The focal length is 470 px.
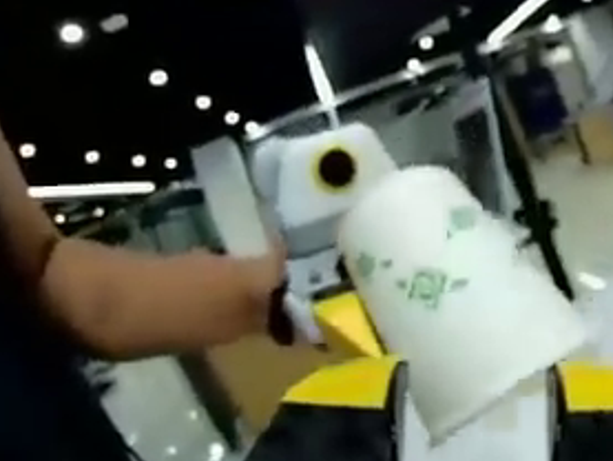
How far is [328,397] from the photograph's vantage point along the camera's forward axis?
10.1 cm

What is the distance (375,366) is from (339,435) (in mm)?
29

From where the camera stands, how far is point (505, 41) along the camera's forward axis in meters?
5.06

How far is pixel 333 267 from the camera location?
25.2 cm

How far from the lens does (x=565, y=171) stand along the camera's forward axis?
5260 mm

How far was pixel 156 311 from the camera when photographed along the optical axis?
0.40m

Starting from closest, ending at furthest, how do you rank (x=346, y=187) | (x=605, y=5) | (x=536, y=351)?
(x=536, y=351) < (x=346, y=187) < (x=605, y=5)

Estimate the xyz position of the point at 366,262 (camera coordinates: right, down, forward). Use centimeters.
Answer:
(1.9, 1.0, 15.0)

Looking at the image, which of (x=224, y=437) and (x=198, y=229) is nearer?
(x=224, y=437)

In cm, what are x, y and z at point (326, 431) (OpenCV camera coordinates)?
(0.1, 4.0, 8.9)

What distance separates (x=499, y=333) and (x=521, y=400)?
0.48m

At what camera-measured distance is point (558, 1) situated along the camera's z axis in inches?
177.28

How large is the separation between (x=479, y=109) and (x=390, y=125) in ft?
19.40

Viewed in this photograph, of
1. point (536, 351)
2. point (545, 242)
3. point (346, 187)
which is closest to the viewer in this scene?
point (536, 351)

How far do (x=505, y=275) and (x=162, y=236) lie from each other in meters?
6.98

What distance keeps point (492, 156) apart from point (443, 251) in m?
0.61

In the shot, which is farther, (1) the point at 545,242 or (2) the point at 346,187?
(1) the point at 545,242

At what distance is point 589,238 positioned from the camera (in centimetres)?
309.3

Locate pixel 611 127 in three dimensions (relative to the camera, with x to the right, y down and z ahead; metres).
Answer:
(3.438, -1.131, 4.413)

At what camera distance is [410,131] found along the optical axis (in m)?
6.31

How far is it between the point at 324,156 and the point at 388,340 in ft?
0.45

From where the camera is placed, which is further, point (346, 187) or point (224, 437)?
point (224, 437)

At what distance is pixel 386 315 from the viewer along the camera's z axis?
14.4 centimetres
